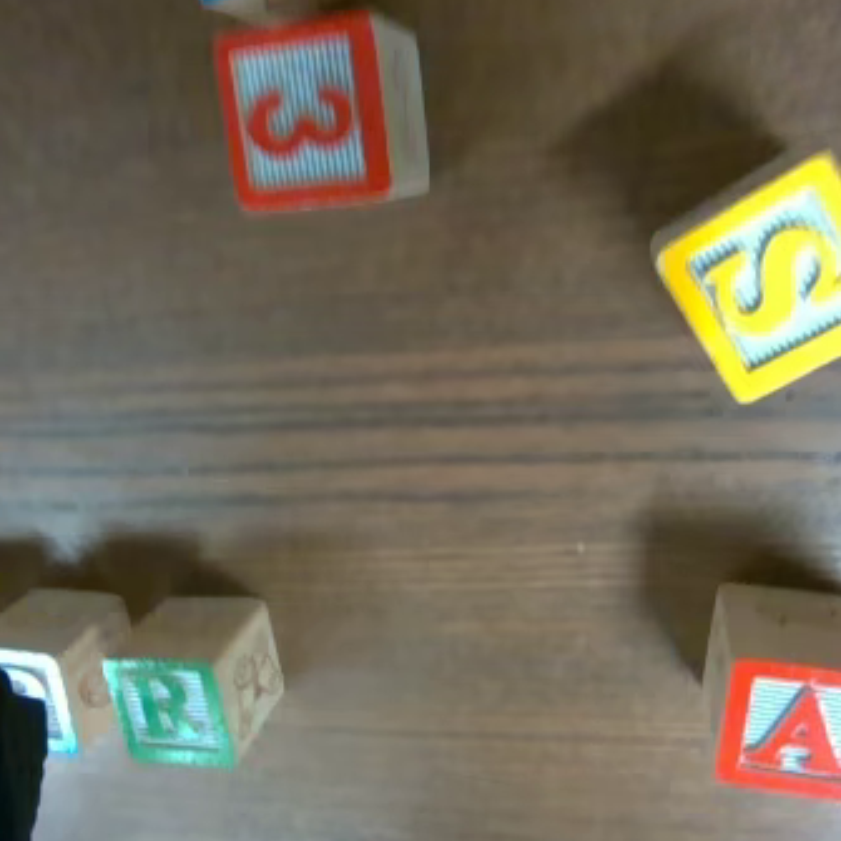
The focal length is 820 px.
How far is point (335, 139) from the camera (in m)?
0.142
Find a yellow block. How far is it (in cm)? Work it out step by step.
Location: (776, 272)
Edges: (741, 198), (823, 361)
Apparent span = sqrt((823 - 741)^2 + (361 - 198)^2) = 182 px
Actual span ≈ 3.1 cm
Depth = focal length * actual span / apparent span = 820 * 3.1 / 182 = 14.0 cm
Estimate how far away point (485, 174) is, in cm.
16.8
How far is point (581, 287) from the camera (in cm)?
17.0
